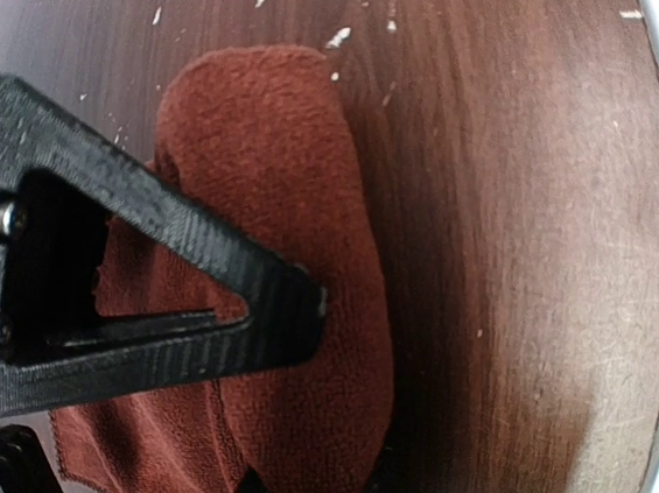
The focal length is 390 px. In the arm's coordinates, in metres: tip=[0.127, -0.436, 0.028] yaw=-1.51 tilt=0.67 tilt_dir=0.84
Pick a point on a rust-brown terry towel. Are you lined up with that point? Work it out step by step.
Rust-brown terry towel: pixel (253, 138)
Where the gripper would land if lowered straight down: (345, 438)
Gap right in the picture ≈ -0.001 m
Gap up in the picture ≈ 0.076 m
Picture right, in the arm's axes = (cos(yaw), sin(yaw)) = (cos(-1.51), sin(-1.51)) = (0.061, -0.998)
Picture up, in the arm's axes = (-sin(yaw), cos(yaw)) = (0.998, 0.061)
Move = gap right × picture right + gap up × picture up = -0.001 × (0.061, -0.998) + 0.076 × (0.998, 0.061) = (0.076, 0.006) m
New position = tip + move = (0.127, -0.436) + (0.076, 0.006) = (0.203, -0.430) m
Length of the move = √(0.076² + 0.006²) = 0.076 m
Lined up (within 0.02 m)? 0.076 ≥ 0.02, so no
